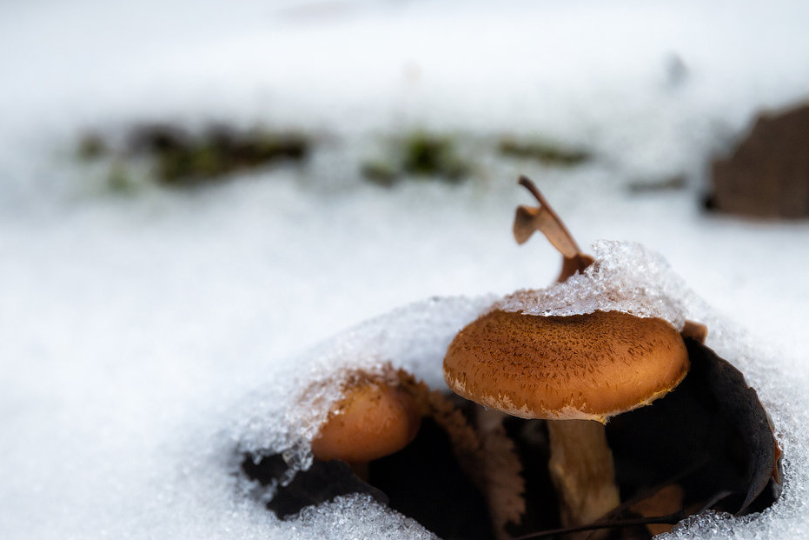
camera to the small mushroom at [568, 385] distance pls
Approximately 15.5 centimetres
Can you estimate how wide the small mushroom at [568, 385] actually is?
Approximately 4.0 centimetres
